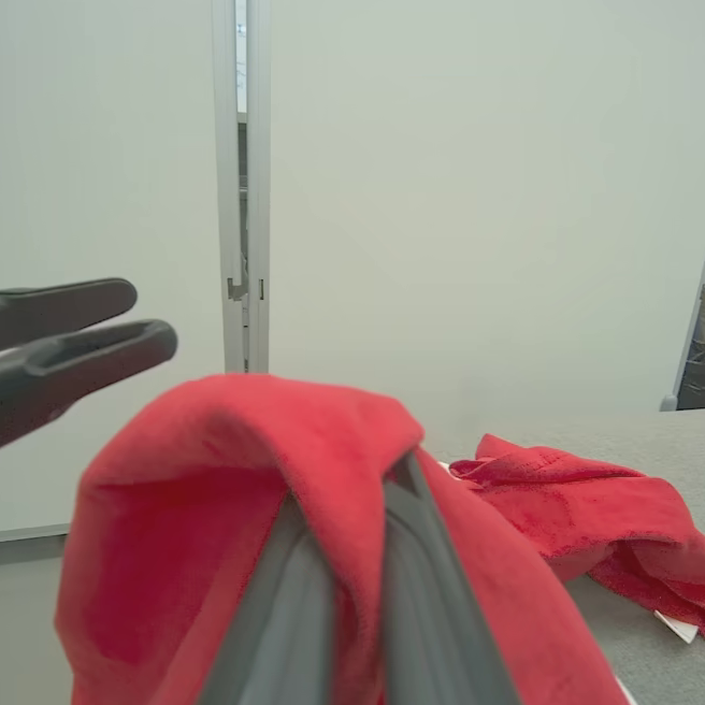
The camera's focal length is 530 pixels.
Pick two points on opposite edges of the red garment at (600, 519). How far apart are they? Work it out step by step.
True size ≈ 8.3 cm
Endpoints: (578, 575), (622, 467)
Size in pixels = √((622 - 578)² + (575 - 467)²) = 117 px
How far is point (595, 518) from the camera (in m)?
0.332
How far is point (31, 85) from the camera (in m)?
0.722
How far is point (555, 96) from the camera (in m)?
0.931
